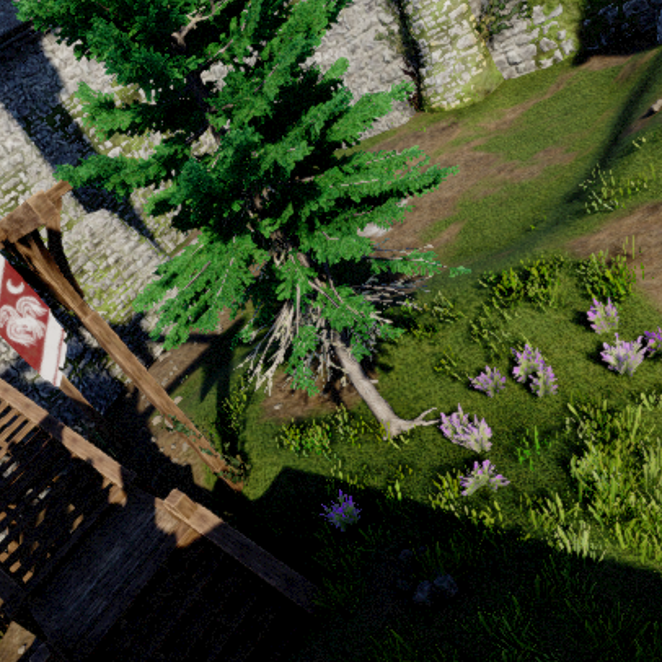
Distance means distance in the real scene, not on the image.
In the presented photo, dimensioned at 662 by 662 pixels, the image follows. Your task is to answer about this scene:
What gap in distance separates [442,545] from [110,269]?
18.4 meters

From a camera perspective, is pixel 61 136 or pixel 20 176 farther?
pixel 61 136

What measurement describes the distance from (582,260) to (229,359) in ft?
33.9

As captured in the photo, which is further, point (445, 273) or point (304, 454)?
point (445, 273)

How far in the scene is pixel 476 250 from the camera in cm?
1627

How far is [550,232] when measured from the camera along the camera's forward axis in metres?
14.0

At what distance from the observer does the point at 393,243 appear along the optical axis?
62.5 feet

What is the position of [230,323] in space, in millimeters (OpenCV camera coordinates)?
(-3866, -190, 19496)

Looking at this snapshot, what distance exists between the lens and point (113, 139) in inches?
1192

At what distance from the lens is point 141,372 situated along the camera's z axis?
8.95 m

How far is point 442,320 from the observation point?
12.7 m

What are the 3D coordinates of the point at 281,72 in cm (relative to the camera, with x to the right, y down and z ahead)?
(-65, -299, 658)

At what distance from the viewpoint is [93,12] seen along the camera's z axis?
625 centimetres

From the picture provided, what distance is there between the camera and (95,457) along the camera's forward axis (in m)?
10.7

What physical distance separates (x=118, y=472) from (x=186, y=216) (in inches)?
217

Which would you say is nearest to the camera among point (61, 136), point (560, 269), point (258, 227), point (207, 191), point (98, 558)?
point (207, 191)

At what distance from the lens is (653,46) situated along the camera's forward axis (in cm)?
2028

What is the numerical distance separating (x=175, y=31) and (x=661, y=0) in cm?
2075

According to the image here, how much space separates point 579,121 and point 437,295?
10531 millimetres

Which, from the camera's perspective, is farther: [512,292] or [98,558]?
[512,292]

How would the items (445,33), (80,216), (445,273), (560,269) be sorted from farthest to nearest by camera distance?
(445,33), (80,216), (445,273), (560,269)

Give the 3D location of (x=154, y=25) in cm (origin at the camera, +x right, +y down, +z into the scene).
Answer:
(-219, -364, 658)

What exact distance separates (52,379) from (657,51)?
20.8 m
